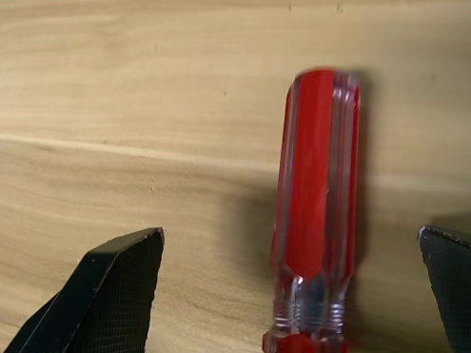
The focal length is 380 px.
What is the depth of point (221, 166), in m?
0.14
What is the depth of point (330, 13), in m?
0.14
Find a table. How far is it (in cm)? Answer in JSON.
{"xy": [97, 83], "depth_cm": 17.4}
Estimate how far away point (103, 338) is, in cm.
6.6
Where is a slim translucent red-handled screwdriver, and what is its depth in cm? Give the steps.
Pixel: (315, 215)
Edge pixels: (271, 247), (354, 254)
Size in pixels = √((354 - 271)² + (254 - 247)²) = 83 px
Physical size ≈ 2.4 cm
Depth = focal length × physical size / size in pixels = 380 × 2.4 / 83 = 11.0 cm
